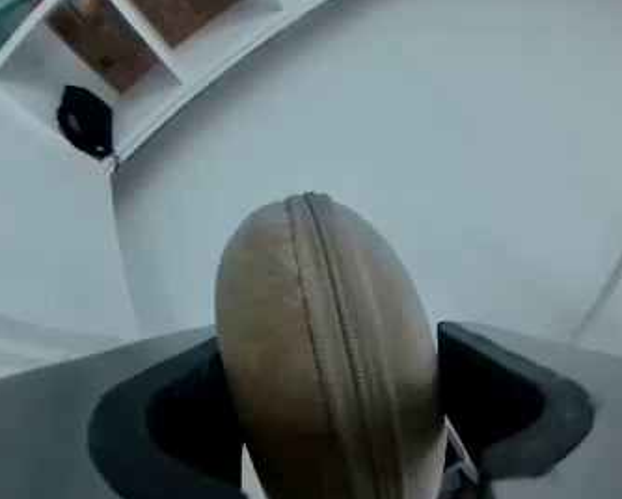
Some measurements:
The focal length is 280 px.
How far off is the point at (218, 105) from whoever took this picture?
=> 716 millimetres
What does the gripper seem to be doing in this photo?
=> It seems to be holding or carrying a zippered case.
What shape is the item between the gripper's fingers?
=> It is a rounded, elongated oval.
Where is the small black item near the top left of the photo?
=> It is in a compartment of the white shelf unit.
